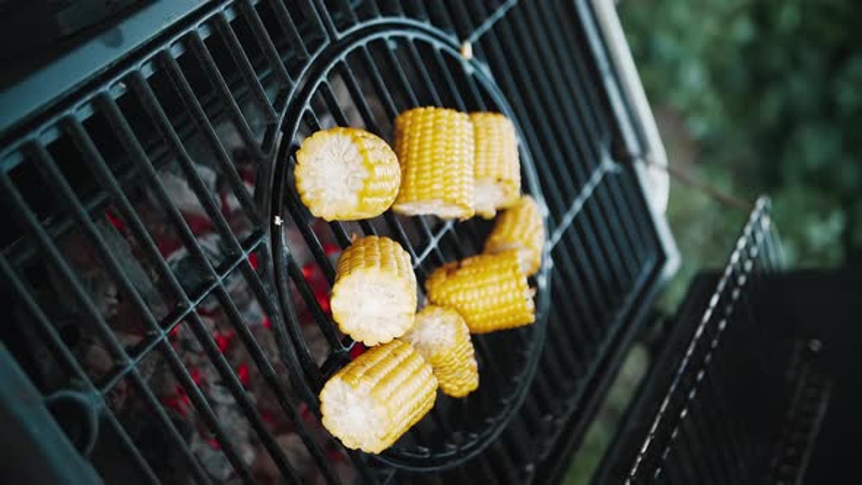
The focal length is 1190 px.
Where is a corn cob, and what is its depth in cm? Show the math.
Location: (379, 396)
Endpoints: (329, 431), (425, 361)
Apparent size = sqrt((425 - 329)^2 + (431 - 361)^2) = 119 px
Actual size ≈ 6.8 cm
Depth = focal length * actual size / apparent size = 1190 * 6.8 / 119 = 68.0 cm
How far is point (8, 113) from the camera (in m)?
0.60
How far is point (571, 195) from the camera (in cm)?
90.7
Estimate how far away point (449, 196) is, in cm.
74.1
